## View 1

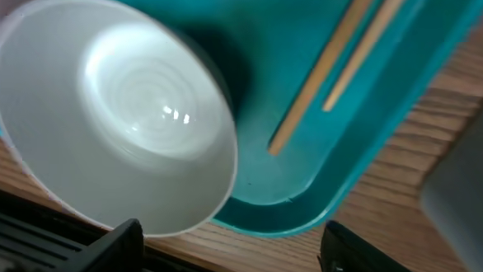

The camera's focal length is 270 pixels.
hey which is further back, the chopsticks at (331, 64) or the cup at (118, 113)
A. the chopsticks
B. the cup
B. the cup
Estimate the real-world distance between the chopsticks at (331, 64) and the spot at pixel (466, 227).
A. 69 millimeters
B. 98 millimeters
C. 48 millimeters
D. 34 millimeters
B. 98 millimeters
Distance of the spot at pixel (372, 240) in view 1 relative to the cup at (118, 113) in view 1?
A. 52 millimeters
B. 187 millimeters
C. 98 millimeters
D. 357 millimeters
B. 187 millimeters
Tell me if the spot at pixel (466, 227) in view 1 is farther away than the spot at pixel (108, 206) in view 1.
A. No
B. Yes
A. No
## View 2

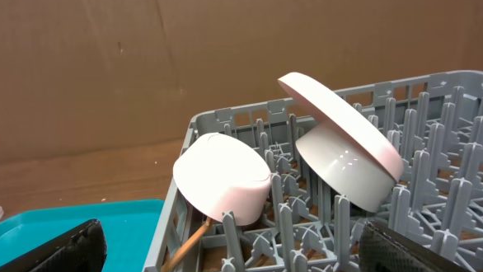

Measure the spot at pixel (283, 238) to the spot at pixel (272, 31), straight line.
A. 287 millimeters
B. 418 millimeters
B. 418 millimeters
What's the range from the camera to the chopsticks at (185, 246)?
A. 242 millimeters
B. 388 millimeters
A. 242 millimeters
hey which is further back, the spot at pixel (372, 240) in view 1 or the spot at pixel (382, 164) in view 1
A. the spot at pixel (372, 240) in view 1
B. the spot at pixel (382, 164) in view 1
A. the spot at pixel (372, 240) in view 1
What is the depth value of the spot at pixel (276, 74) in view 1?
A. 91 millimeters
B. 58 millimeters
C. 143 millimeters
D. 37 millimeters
C. 143 millimeters
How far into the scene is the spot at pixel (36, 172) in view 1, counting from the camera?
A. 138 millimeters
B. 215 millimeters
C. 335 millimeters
A. 138 millimeters
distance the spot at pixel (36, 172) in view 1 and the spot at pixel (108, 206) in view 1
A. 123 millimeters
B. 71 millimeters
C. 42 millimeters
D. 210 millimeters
C. 42 millimeters
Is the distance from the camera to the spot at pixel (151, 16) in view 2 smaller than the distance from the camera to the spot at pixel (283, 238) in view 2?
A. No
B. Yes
A. No
